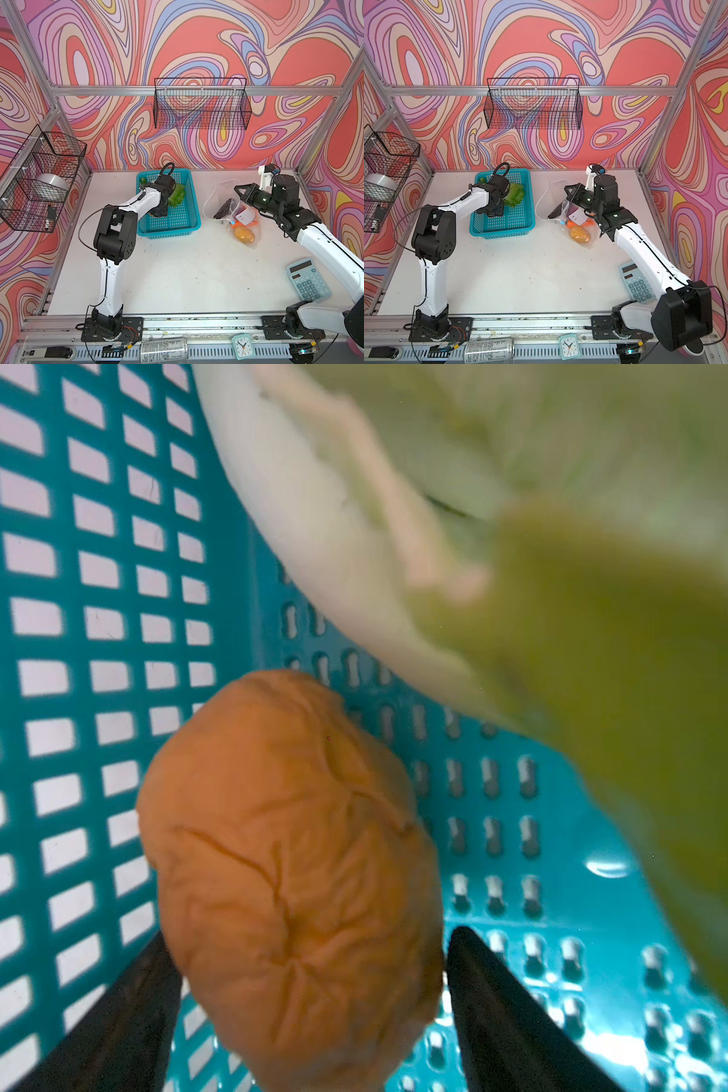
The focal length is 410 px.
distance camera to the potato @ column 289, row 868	6.9 cm
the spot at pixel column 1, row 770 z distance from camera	6.5 cm
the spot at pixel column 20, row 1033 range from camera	6.7 cm
